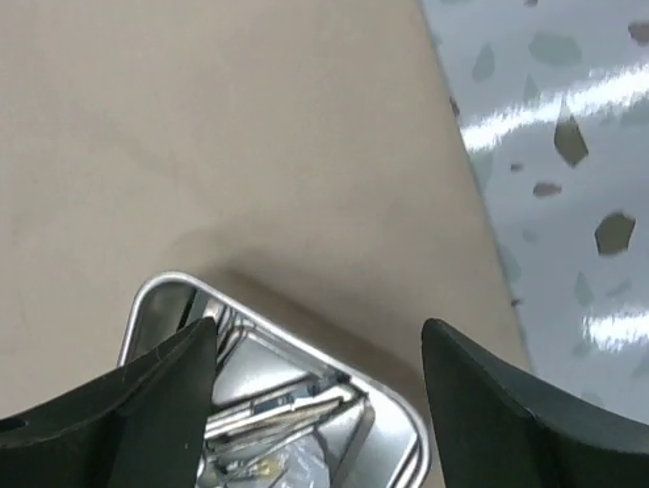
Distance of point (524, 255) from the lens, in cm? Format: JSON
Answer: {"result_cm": 22.7}
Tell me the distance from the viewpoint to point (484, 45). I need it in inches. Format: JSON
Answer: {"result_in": 8.7}
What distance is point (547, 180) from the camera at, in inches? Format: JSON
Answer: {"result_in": 8.6}
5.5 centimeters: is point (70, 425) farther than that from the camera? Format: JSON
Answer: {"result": true}
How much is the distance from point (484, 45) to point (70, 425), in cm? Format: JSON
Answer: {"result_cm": 21.2}
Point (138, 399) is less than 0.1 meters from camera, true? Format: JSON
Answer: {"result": true}
